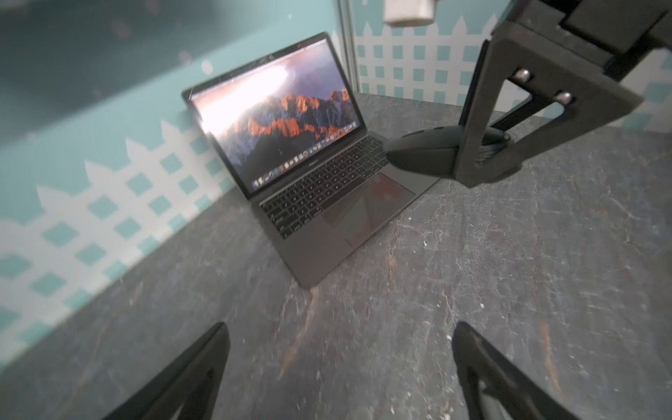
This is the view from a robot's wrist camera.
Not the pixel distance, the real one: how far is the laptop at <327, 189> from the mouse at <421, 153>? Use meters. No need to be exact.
0.28 meters or so.

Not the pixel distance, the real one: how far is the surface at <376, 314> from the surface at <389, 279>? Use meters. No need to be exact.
0.05 meters or so.

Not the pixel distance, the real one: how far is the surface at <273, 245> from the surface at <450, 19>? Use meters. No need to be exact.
0.56 meters or so.

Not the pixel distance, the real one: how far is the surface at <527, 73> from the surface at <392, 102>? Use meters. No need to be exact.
0.56 meters or so.

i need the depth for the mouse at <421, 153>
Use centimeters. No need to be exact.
17 centimeters from the camera.

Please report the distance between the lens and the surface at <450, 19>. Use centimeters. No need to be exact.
Roughly 50 centimeters.

